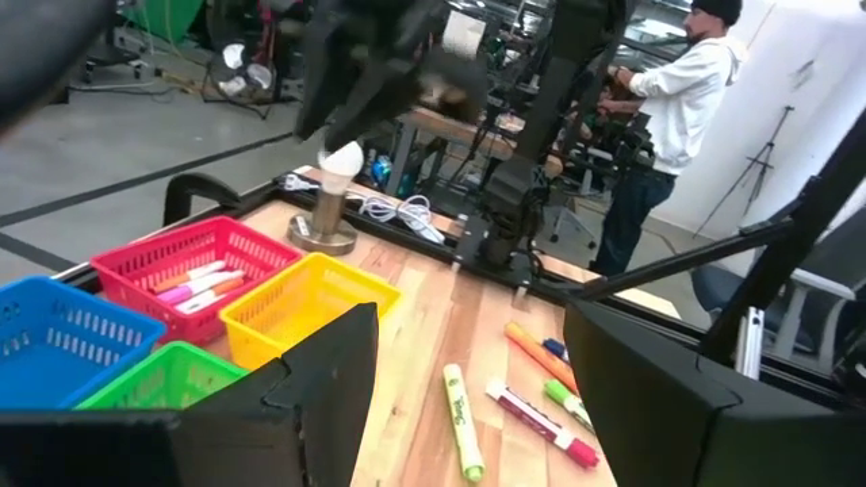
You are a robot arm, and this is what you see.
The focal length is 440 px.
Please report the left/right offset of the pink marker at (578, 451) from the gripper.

Right: 121 millimetres.

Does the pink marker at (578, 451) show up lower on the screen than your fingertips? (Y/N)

Y.

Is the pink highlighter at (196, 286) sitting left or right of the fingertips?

Left.

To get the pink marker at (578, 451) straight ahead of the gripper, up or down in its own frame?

Down.

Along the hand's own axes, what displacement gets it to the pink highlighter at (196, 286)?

Left: 251 millimetres, down: 130 millimetres, forward: 300 millimetres.

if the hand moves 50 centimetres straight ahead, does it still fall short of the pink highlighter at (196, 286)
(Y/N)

N.

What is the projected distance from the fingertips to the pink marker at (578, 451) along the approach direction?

220 millimetres.

